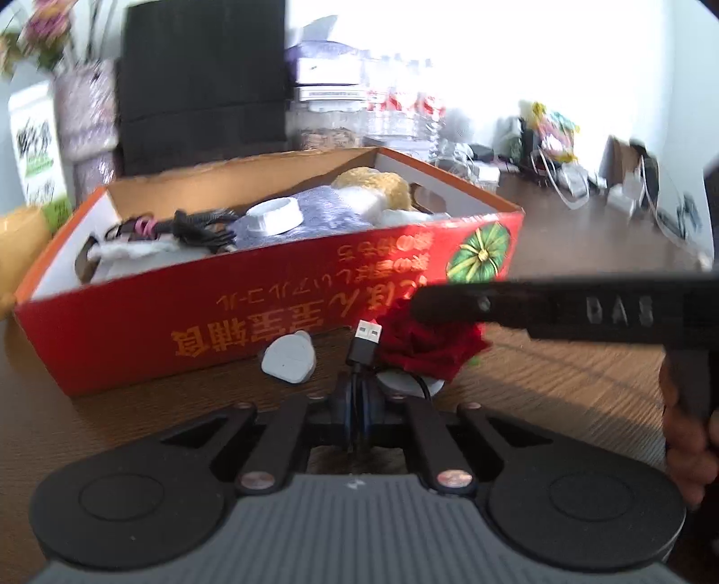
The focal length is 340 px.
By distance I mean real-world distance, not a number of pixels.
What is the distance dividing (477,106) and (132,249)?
73.4 centimetres

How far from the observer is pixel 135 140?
37.2 centimetres

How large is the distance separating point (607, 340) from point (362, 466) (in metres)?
0.109

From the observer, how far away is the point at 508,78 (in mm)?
612

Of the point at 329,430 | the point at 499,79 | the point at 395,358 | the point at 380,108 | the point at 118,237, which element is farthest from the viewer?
the point at 499,79

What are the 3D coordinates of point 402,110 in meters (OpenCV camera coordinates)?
(0.084, -0.349, 0.546)

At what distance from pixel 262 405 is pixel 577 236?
0.446 meters

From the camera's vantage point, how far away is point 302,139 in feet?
1.536

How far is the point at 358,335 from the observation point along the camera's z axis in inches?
5.77

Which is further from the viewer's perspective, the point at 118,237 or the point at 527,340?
the point at 118,237

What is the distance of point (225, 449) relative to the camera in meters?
0.069

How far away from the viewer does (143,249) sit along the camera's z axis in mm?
187

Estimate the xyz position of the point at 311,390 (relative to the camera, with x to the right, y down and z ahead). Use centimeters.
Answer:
(-2.4, 4.7, 17.0)

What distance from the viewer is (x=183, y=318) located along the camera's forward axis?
0.150 m

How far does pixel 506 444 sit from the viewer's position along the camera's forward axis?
0.068m

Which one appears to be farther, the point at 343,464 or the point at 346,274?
the point at 346,274

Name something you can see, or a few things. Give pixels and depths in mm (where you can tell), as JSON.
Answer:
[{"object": "small white charger plug", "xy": [289, 357], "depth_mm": 176}, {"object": "black USB cable", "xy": [364, 342]}]

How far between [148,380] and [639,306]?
0.221m
